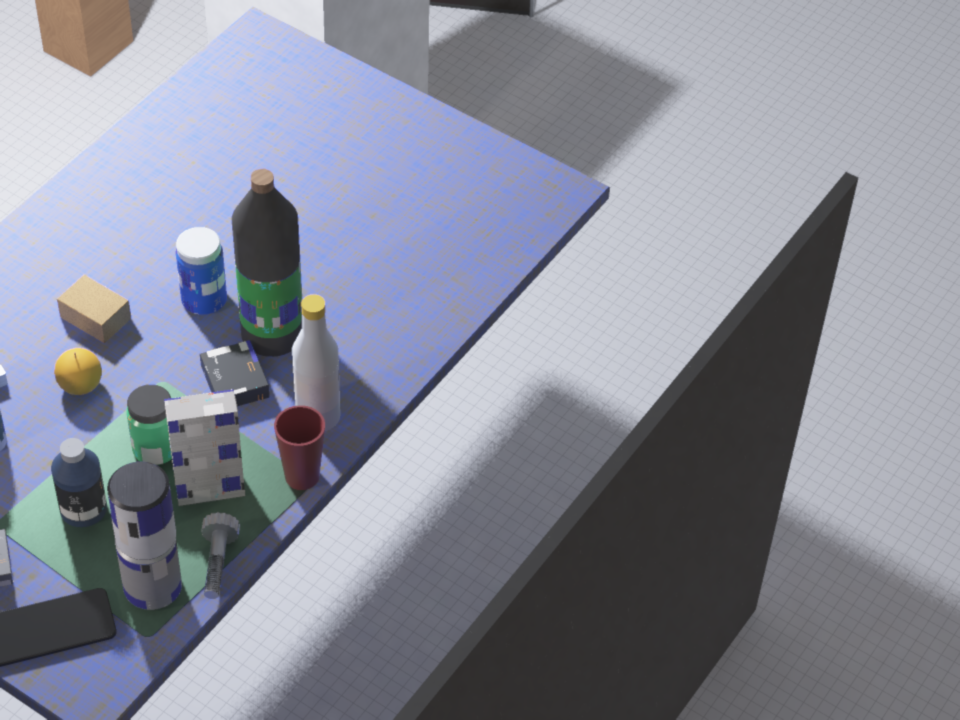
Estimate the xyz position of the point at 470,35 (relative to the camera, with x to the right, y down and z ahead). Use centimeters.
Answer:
(-2.1, -70.4, 465.0)

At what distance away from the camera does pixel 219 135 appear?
3.250 meters

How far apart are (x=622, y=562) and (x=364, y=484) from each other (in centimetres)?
114.9

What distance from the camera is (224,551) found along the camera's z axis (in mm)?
2733

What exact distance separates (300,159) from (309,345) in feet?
1.752

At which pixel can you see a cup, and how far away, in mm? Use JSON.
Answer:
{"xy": [300, 445], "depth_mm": 2741}

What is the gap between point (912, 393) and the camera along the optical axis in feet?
13.286

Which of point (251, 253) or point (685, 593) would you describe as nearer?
point (251, 253)

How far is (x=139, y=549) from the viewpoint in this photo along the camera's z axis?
102.31 inches

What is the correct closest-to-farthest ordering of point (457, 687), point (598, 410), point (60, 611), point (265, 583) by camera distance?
1. point (457, 687)
2. point (60, 611)
3. point (265, 583)
4. point (598, 410)

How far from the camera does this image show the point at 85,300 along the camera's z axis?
117.31 inches

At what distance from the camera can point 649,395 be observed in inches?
158.53

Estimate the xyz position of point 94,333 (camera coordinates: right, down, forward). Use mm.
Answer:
(-536, -37, 2980)

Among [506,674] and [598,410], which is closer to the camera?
[506,674]

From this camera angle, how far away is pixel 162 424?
2787mm

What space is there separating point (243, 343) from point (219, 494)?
0.247 meters

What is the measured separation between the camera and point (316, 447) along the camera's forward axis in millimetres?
2761

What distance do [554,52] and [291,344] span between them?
182.0 centimetres
